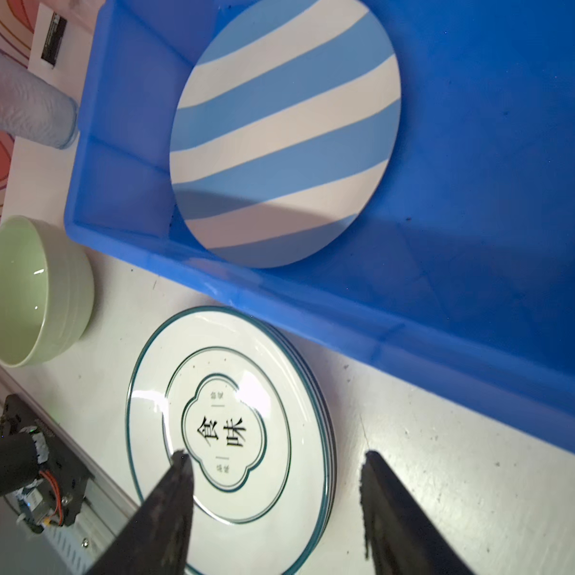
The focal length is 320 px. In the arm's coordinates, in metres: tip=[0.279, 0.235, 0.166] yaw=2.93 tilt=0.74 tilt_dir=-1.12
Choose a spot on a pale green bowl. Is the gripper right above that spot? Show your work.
Pale green bowl: pixel (14, 294)
Going straight down, the gripper lands at: (379, 379)
Error right in the image ≈ -0.431 m
Error up in the image ≈ 0.068 m
Image right, in the arm's axes = (cos(yaw), sin(yaw)) = (cos(2.93), sin(2.93)) = (-0.978, 0.210)
Image up, in the arm's axes = (-sin(yaw), cos(yaw)) = (-0.210, -0.978)
Move = error right * image right + error up * image up = -0.431 * (-0.978, 0.210) + 0.068 * (-0.210, -0.978) = (0.407, -0.157) m
Target = tip + move = (0.279, 0.235) + (0.407, -0.157) = (0.686, 0.078) m
Length of the move = sqrt(0.407^2 + (-0.157)^2) = 0.436 m
Lined up (within 0.02 m)? 0.436 >= 0.02, so no
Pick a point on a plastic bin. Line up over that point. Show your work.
Plastic bin: pixel (537, 276)
Going straight down, the gripper lands at: (379, 379)
Error right in the image ≈ 0.091 m
Error up in the image ≈ 0.062 m
Image right, in the arm's axes = (cos(yaw), sin(yaw)) = (cos(2.93), sin(2.93)) = (-0.978, 0.210)
Image up, in the arm's axes = (-sin(yaw), cos(yaw)) = (-0.210, -0.978)
Move = error right * image right + error up * image up = 0.091 * (-0.978, 0.210) + 0.062 * (-0.210, -0.978) = (-0.102, -0.042) m
Target = tip + move = (0.279, 0.235) + (-0.102, -0.042) = (0.177, 0.193) m
Length of the move = sqrt((-0.102)^2 + (-0.042)^2) = 0.110 m
Lined up before moving (within 0.02 m)? 0.110 >= 0.02, so no
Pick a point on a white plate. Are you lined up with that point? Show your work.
White plate: pixel (224, 398)
Going straight down, the gripper lands at: (379, 379)
Error right in the image ≈ -0.126 m
Error up in the image ≈ -0.023 m
Image right, in the arm's axes = (cos(yaw), sin(yaw)) = (cos(2.93), sin(2.93)) = (-0.978, 0.210)
Image up, in the arm's axes = (-sin(yaw), cos(yaw)) = (-0.210, -0.978)
Move = error right * image right + error up * image up = -0.126 * (-0.978, 0.210) + (-0.023) * (-0.210, -0.978) = (0.128, -0.004) m
Target = tip + move = (0.279, 0.235) + (0.128, -0.004) = (0.407, 0.231) m
Length of the move = sqrt(0.128^2 + (-0.004)^2) = 0.128 m
Lined up (within 0.02 m)? 0.128 >= 0.02, so no
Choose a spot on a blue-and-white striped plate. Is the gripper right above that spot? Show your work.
Blue-and-white striped plate: pixel (285, 128)
Going straight down, the gripper lands at: (379, 379)
Error right in the image ≈ -0.059 m
Error up in the image ≈ 0.176 m
Image right, in the arm's axes = (cos(yaw), sin(yaw)) = (cos(2.93), sin(2.93)) = (-0.978, 0.210)
Image up, in the arm's axes = (-sin(yaw), cos(yaw)) = (-0.210, -0.978)
Move = error right * image right + error up * image up = -0.059 * (-0.978, 0.210) + 0.176 * (-0.210, -0.978) = (0.021, -0.185) m
Target = tip + move = (0.279, 0.235) + (0.021, -0.185) = (0.300, 0.050) m
Length of the move = sqrt(0.021^2 + (-0.185)^2) = 0.186 m
Lined up (within 0.02 m)? 0.186 >= 0.02, so no
